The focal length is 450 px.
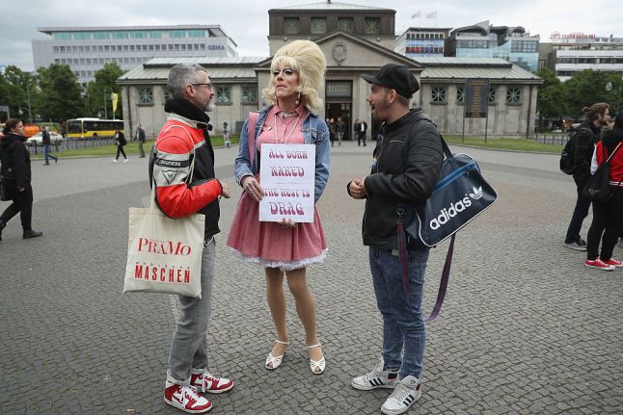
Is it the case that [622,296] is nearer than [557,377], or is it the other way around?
[557,377]

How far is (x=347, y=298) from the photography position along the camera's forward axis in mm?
4936

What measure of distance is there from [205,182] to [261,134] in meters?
0.67

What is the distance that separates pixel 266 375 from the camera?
3.45m

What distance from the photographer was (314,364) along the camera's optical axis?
3461mm

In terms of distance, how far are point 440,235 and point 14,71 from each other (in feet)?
310

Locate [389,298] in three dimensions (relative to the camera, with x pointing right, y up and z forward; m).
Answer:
(0.53, -0.63, 3.12)

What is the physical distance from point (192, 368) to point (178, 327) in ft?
1.49

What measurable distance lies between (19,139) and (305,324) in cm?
700

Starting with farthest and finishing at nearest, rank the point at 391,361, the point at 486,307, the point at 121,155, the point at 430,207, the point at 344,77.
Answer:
1. the point at 344,77
2. the point at 121,155
3. the point at 486,307
4. the point at 391,361
5. the point at 430,207

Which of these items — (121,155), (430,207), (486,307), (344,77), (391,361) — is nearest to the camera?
(430,207)

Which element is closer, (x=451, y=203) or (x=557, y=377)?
(x=451, y=203)

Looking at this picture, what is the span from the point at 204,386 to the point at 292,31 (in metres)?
52.1

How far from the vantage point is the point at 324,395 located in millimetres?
3173

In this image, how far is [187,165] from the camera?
105 inches

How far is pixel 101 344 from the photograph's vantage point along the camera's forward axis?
3.91 metres

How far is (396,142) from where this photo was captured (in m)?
2.79

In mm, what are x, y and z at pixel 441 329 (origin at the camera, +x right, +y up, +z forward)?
(1192, -1126, 4184)

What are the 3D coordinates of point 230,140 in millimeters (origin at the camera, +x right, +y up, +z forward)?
(-7730, 6481, 43545)

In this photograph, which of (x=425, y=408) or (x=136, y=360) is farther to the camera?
(x=136, y=360)

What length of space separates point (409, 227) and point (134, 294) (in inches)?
141

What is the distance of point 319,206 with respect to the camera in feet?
35.2

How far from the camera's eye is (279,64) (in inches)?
122
